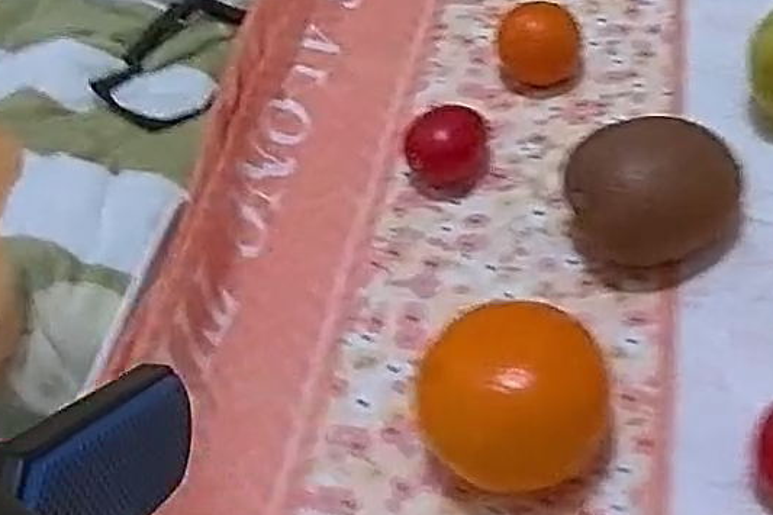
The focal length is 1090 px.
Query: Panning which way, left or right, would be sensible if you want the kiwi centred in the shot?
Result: Right.
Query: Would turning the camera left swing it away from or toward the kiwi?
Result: Away from.
